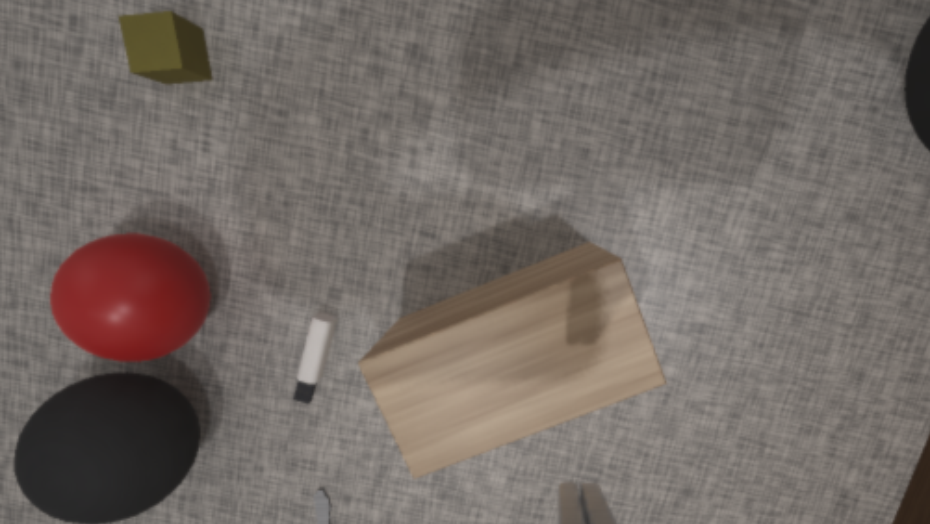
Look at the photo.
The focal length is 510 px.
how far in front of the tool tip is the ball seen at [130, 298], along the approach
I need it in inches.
2.9in.
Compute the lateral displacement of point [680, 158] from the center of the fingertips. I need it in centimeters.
6.0cm right.
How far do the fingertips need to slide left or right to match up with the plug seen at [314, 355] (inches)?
4.6in left.
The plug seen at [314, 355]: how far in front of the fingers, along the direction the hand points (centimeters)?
11.6cm.
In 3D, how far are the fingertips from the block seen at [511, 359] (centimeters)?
6.4cm.
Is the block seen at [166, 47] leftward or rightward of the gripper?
Left.
